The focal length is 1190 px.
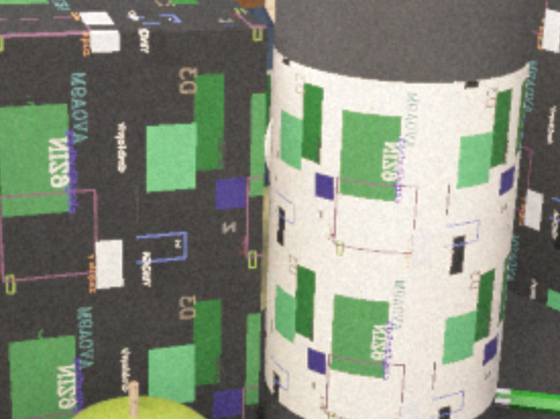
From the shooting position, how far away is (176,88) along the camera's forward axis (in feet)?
1.125

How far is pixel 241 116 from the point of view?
35.2 centimetres

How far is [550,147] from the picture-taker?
50.9 centimetres

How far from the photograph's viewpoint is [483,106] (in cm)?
32.6

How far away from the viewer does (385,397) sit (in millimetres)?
354

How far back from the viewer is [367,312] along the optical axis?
1.131ft

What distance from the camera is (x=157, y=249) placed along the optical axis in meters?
0.360
